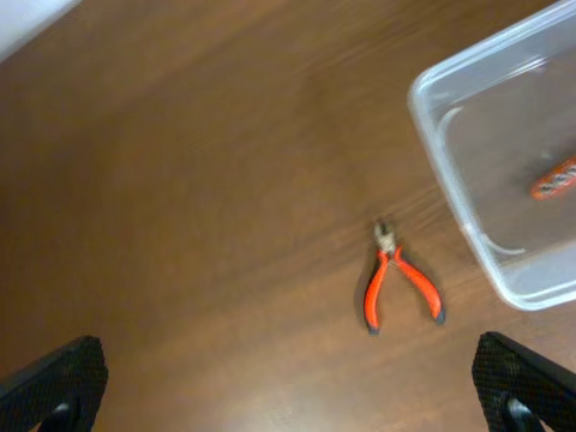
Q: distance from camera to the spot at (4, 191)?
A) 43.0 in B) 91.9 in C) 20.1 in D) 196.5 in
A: C
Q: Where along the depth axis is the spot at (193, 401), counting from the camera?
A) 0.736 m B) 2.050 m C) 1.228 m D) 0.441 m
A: D
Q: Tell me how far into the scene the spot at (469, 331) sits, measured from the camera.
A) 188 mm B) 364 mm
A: B
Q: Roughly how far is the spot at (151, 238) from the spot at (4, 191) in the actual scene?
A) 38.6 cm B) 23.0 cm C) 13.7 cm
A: B
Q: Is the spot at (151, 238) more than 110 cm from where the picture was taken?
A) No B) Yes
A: A
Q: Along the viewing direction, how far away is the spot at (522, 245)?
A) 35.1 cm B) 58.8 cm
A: A
